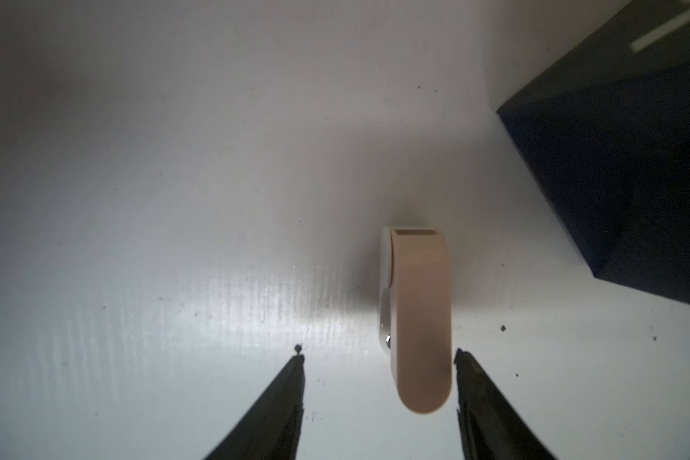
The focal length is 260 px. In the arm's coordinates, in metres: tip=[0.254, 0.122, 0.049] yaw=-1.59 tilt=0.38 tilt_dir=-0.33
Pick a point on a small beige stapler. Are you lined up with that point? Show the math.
Small beige stapler: pixel (419, 317)
Spot straight below the gripper: (367, 315)
Error right in the image ≈ 0.016 m
Error up in the image ≈ 0.017 m
Image right, in the arm's axes = (cos(yaw), sin(yaw)) = (cos(-1.59), sin(-1.59)) = (-0.019, -1.000)
Image up, in the arm's axes = (-sin(yaw), cos(yaw)) = (1.000, -0.019)
Move = error right * image right + error up * image up = 0.016 * (-0.019, -1.000) + 0.017 * (1.000, -0.019) = (0.017, -0.016) m
New position = tip + move = (0.254, 0.122) + (0.017, -0.016) = (0.271, 0.106) m
Distance to move = sqrt(0.017^2 + (-0.016)^2) = 0.023 m
Lined up (within 0.02 m)? 0.023 >= 0.02, so no
